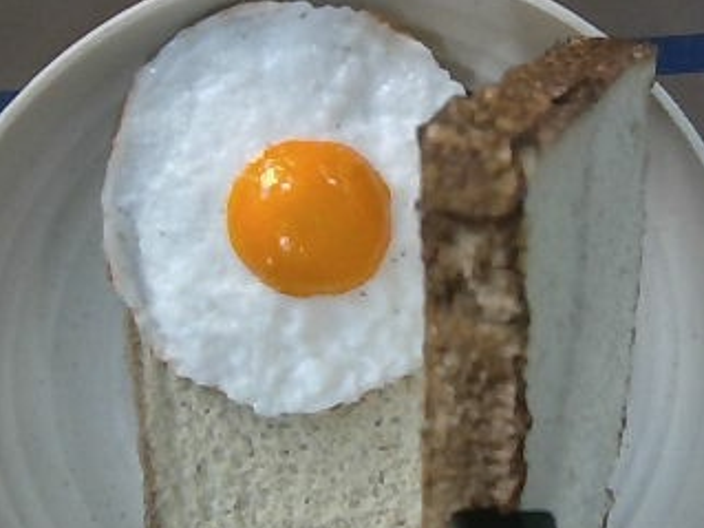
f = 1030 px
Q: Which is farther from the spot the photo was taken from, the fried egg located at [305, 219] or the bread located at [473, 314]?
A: The fried egg
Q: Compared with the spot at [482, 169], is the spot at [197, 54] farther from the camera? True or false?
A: True
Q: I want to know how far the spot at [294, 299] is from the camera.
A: About 22.7 centimetres
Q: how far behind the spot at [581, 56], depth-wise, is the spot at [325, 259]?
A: About 3.5 centimetres
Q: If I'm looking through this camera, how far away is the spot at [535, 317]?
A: About 15.9 centimetres
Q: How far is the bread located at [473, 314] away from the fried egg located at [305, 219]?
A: About 7.3 centimetres
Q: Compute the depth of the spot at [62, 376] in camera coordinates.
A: About 24.6 centimetres
